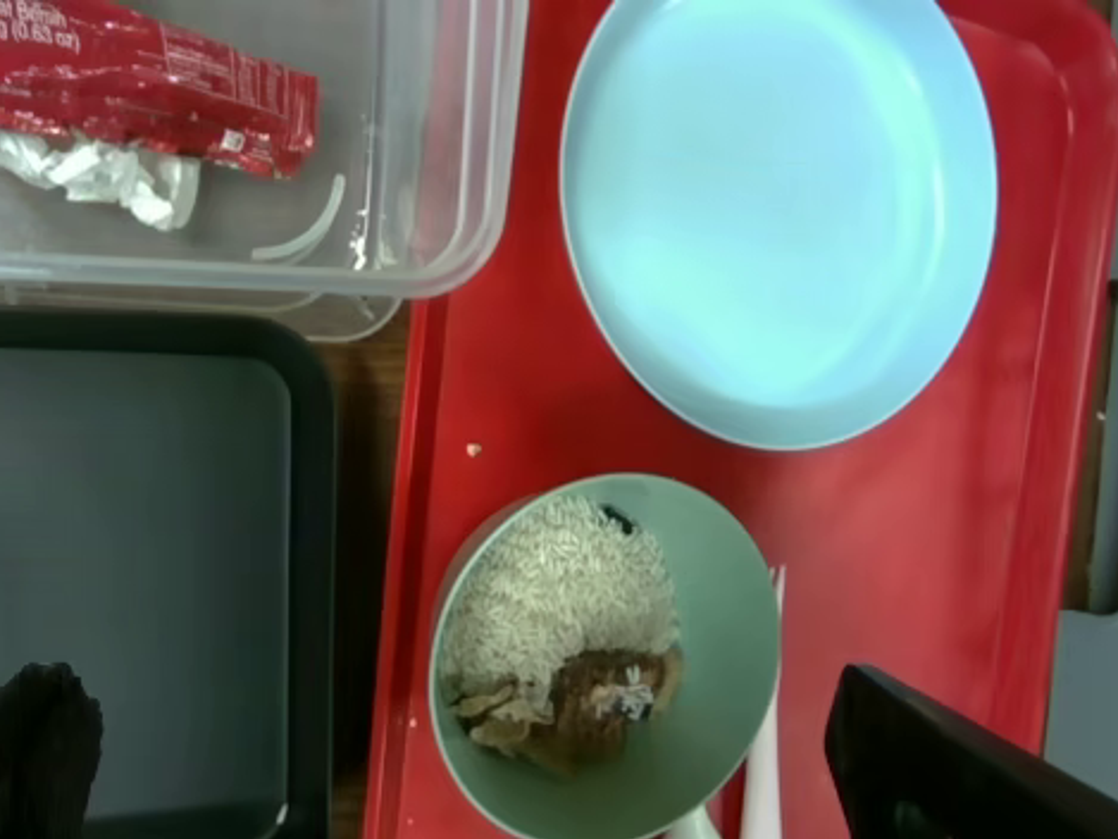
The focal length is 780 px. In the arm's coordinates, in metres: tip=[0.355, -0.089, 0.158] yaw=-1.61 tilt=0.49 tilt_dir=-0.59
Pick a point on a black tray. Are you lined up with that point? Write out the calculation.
Black tray: pixel (15, 487)
Where the gripper would land: (337, 529)
Gap right in the picture ~ -0.091 m
Gap up in the picture ~ 0.009 m
Picture right, in the arm's axes = (cos(yaw), sin(yaw)) = (cos(-1.61), sin(-1.61)) = (-0.039, -0.999)
Picture up, in the arm's axes = (-sin(yaw), cos(yaw)) = (0.999, -0.039)
Move = gap right * picture right + gap up * picture up = -0.091 * (-0.039, -0.999) + 0.009 * (0.999, -0.039) = (0.013, 0.091) m
Target = tip + move = (0.355, -0.089) + (0.013, 0.091) = (0.368, 0.002) m
Distance to move = sqrt(0.013**2 + 0.091**2) = 0.092 m
Lined up (within 0.02 m)? 0.092 >= 0.02, so no
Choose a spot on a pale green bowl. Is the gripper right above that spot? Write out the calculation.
Pale green bowl: pixel (597, 811)
Where the gripper would land: (337, 529)
Gap right in the picture ~ 0.086 m
Gap up in the picture ~ -0.098 m
Picture right, in the arm's axes = (cos(yaw), sin(yaw)) = (cos(-1.61), sin(-1.61)) = (-0.039, -0.999)
Picture up, in the arm's axes = (-sin(yaw), cos(yaw)) = (0.999, -0.039)
Move = gap right * picture right + gap up * picture up = 0.086 * (-0.039, -0.999) + (-0.098) * (0.999, -0.039) = (-0.101, -0.082) m
Target = tip + move = (0.355, -0.089) + (-0.101, -0.082) = (0.254, -0.171) m
Distance to move = sqrt((-0.101)**2 + (-0.082)**2) = 0.130 m
Lined up (within 0.02 m)? 0.130 >= 0.02, so no
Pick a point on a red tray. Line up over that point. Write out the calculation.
Red tray: pixel (909, 520)
Where the gripper would land: (337, 529)
Gap right in the picture ~ 0.245 m
Gap up in the picture ~ -0.011 m
Picture right, in the arm's axes = (cos(yaw), sin(yaw)) = (cos(-1.61), sin(-1.61)) = (-0.039, -0.999)
Picture up, in the arm's axes = (-sin(yaw), cos(yaw)) = (0.999, -0.039)
Move = gap right * picture right + gap up * picture up = 0.245 * (-0.039, -0.999) + (-0.011) * (0.999, -0.039) = (-0.021, -0.244) m
Target = tip + move = (0.355, -0.089) + (-0.021, -0.244) = (0.334, -0.333) m
Distance to move = sqrt((-0.021)**2 + (-0.244)**2) = 0.245 m
Lined up before moving (within 0.02 m)? 0.245 >= 0.02, so no
